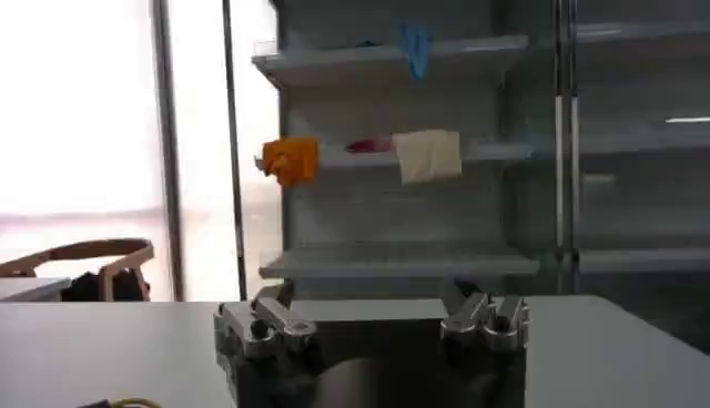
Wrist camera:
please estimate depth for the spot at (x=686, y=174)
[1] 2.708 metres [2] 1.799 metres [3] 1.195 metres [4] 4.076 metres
[3] 1.195 metres
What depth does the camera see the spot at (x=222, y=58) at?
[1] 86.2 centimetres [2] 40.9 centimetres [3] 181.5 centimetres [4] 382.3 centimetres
[3] 181.5 centimetres
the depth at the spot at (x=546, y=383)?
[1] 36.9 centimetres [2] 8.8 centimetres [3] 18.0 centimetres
[1] 36.9 centimetres
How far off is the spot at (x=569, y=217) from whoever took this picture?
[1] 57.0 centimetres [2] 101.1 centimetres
[2] 101.1 centimetres
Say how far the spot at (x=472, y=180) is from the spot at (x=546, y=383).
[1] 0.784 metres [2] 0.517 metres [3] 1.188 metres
[3] 1.188 metres
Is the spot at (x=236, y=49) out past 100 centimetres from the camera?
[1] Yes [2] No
[1] Yes
